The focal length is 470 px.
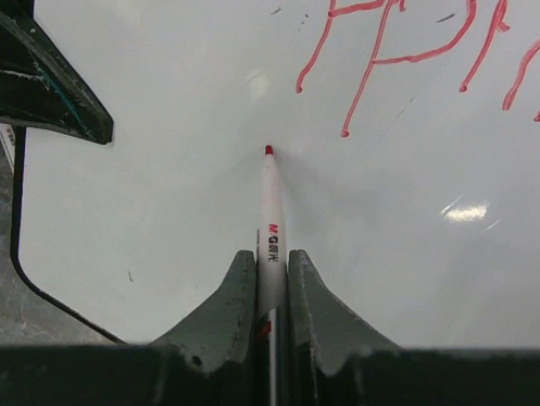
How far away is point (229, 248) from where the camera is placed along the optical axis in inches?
8.85

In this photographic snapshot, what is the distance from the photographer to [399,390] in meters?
0.034

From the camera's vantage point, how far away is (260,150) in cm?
19.4

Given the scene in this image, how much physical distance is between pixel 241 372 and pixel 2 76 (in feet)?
0.649

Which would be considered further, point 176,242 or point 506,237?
point 176,242

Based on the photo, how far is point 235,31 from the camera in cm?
17.5

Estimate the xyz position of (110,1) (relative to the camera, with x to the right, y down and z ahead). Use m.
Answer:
(-0.064, -0.080, 0.189)

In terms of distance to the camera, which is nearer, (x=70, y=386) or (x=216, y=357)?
(x=70, y=386)

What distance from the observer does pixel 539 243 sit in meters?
0.168

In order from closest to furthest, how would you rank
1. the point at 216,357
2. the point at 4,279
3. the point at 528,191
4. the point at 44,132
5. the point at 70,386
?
the point at 70,386, the point at 216,357, the point at 528,191, the point at 44,132, the point at 4,279

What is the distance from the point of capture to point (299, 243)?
20.8 cm

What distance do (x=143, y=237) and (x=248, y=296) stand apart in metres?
0.150

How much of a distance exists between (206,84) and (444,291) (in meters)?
0.128

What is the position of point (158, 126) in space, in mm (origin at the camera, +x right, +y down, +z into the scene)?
(-49, -33, 208)

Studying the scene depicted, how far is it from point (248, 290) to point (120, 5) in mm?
137

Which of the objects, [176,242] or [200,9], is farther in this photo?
[176,242]

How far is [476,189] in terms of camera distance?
0.548 ft

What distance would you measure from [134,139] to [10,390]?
193 mm

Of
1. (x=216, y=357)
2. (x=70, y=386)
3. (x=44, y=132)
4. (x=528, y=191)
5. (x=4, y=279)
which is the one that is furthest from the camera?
(x=4, y=279)

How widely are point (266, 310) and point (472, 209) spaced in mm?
96

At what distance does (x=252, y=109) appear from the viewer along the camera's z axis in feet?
0.611

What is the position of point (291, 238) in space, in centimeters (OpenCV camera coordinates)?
(1.0, 1.6, 20.8)

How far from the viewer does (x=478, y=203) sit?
6.66 inches
